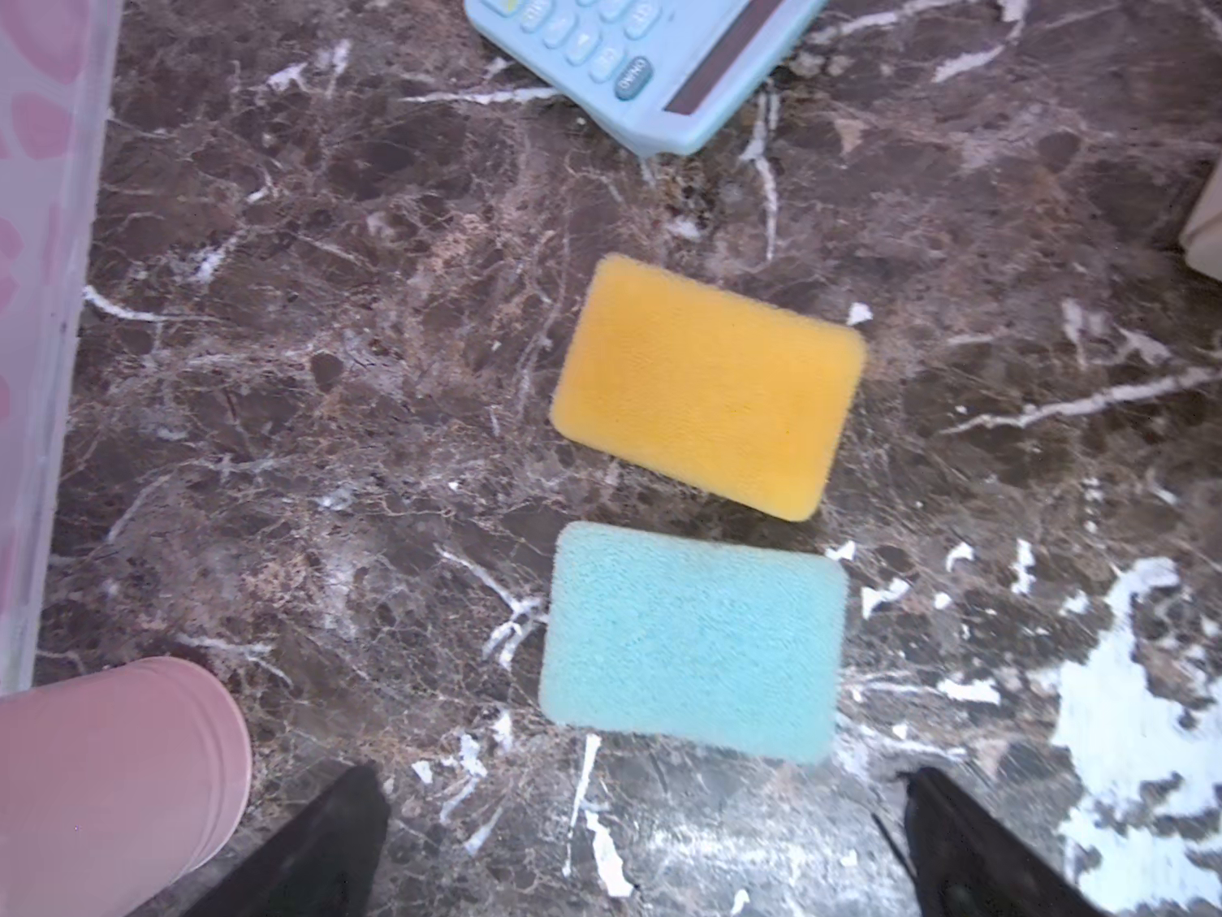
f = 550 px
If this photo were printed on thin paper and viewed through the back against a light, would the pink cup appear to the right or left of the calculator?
right

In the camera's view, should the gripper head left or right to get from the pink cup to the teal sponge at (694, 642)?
right

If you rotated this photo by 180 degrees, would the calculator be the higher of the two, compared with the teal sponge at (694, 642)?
no

